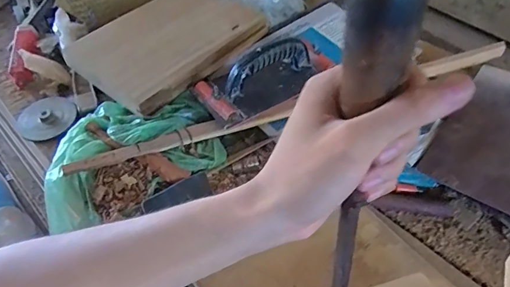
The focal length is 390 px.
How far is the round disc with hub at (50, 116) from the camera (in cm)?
62.8
